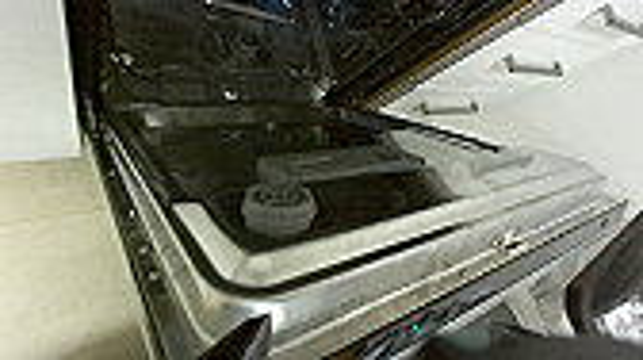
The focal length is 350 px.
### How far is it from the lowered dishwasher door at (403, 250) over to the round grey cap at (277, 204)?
That's roughly 9.9 cm.

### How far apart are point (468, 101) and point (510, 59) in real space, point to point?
It's about 23.4 cm.

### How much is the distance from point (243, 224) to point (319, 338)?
~8.9 cm

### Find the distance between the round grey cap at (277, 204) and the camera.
It's 23.0 cm away.

